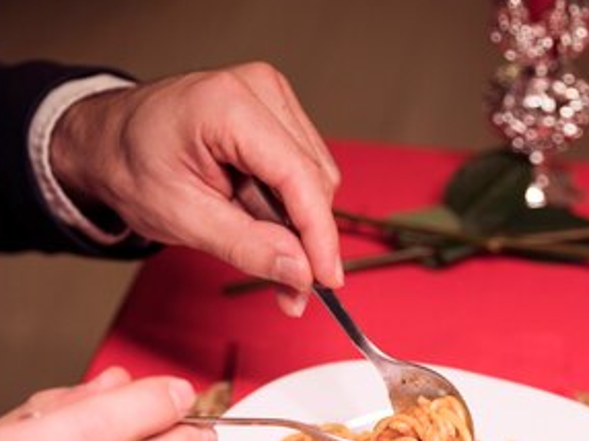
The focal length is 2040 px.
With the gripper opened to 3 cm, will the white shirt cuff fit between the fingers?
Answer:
no
